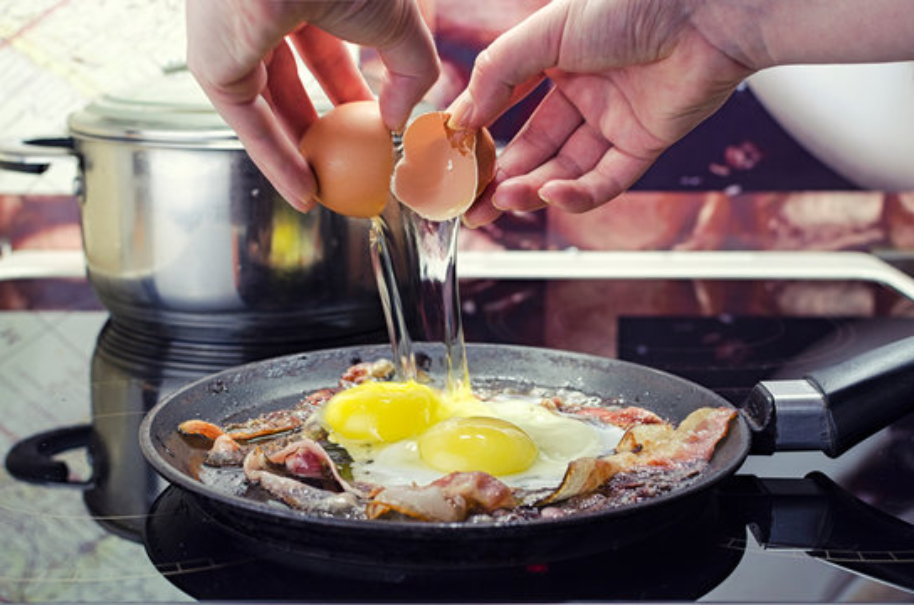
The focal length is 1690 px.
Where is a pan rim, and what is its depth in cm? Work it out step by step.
Pixel: (432, 528)
Edge pixels: (140, 447), (745, 452)
Size in pixels = sqrt((745 - 140)^2 + (452 - 447)^2) = 605 px
Actual size ≈ 19.7 cm
Distance = focal length * actual size / size in pixels = 1690 * 19.7 / 605 = 55.0 cm
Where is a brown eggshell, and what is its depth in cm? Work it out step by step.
Pixel: (351, 158)
Edge pixels: (345, 105), (360, 217)
Size in pixels = sqrt((360 - 345)^2 + (217 - 105)^2) = 113 px
Actual size ≈ 4.5 cm
Distance = focal length * actual size / size in pixels = 1690 * 4.5 / 113 = 67.3 cm
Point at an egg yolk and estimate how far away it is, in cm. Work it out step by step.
Pixel: (478, 446)
Edge pixels: (419, 442), (536, 449)
Size in pixels = sqrt((536 - 419)^2 + (449 - 442)^2) = 117 px
Actual size ≈ 4.4 cm
Distance = focal length * actual size / size in pixels = 1690 * 4.4 / 117 = 63.6 cm
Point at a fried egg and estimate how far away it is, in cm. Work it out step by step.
Pixel: (459, 436)
Edge pixels: (321, 422), (614, 446)
Size in pixels = sqrt((614 - 321)^2 + (446 - 422)^2) = 294 px
Actual size ≈ 11.4 cm
Distance = focal length * actual size / size in pixels = 1690 * 11.4 / 294 = 65.5 cm
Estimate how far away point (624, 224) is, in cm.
99.1
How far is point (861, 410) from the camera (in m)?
0.64
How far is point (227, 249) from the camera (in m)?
0.78
